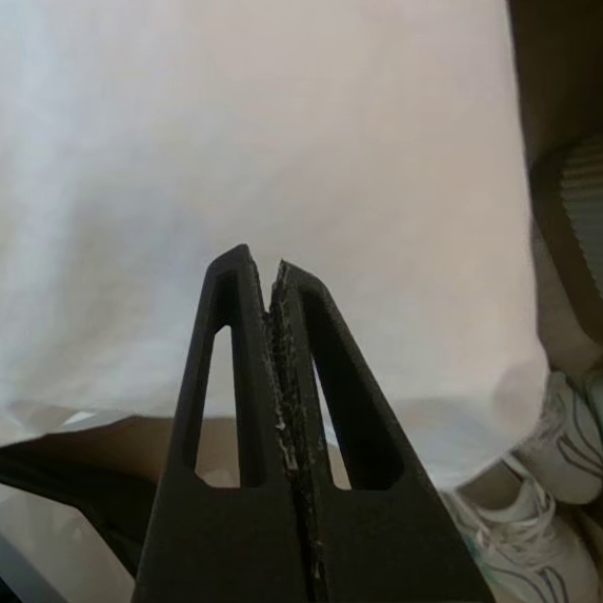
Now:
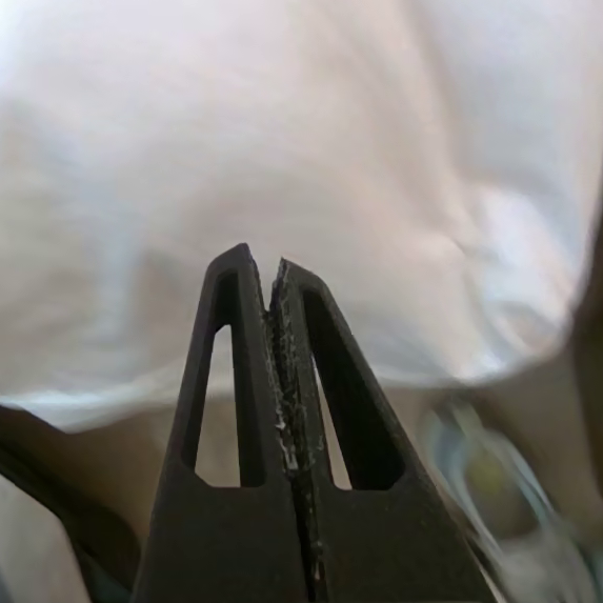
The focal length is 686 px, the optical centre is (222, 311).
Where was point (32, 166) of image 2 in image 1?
out of view
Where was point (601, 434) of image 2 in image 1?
[573, 279]
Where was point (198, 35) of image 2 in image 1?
[17, 143]
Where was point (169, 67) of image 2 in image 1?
[0, 181]
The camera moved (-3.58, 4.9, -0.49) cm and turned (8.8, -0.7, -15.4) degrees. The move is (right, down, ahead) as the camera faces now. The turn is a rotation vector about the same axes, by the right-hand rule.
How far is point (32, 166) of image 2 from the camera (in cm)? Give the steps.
In image 1: out of view, so can't triangulate
Depth by eye ≈ 21.6 cm
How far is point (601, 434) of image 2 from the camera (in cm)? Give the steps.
In image 1: (573, 279)
Lens distortion: small
Without the rotation = (573, 279) rotated by (-8.8, 0.7, 15.4) degrees = (571, 481)
Disparity in y = 481 - 434 = 47 px
Pixels from centre = 481 - 311 = 170 px
Depth = (focal length · move down - pixels from centre · move ahead) / disparity = (686 · 4.9 - 170 · (-0.49)) / 47 = (3361.4 - (-83.3)) / 47 = 3444.7 / 47 = 73.3 cm
